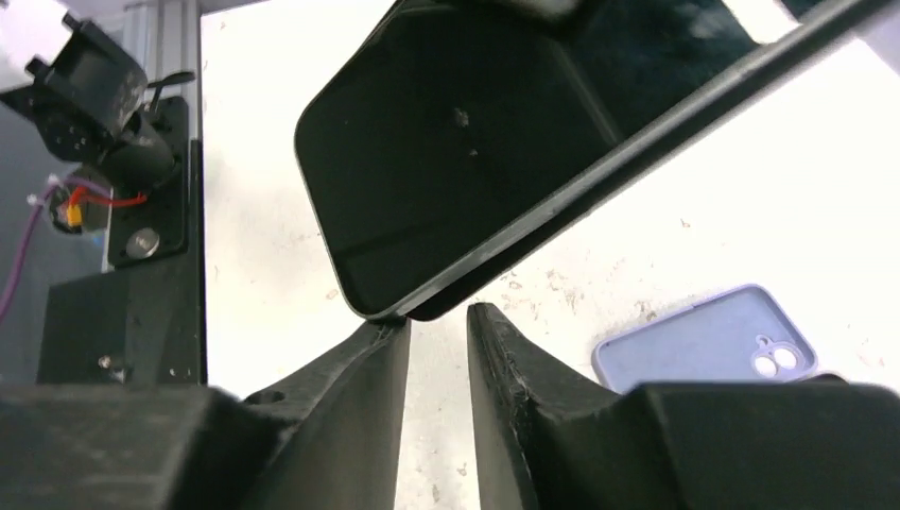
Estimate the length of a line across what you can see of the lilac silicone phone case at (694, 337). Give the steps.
Actual span ≈ 15.4 cm
Edges: (597, 345), (798, 329)
Span in pixels = √((798 − 597)² + (345 − 329)²) = 202 px
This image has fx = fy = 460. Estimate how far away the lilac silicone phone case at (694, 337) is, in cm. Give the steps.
Distance = focal length × actual span / span in pixels = 460 × 15.4 / 202 = 35.1 cm
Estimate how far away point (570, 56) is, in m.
0.090
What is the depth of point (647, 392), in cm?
3.4
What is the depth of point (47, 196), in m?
0.456
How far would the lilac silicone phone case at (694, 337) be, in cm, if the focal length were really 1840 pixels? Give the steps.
Distance = focal length × actual span / span in pixels = 1840 × 15.4 / 202 = 140.3 cm
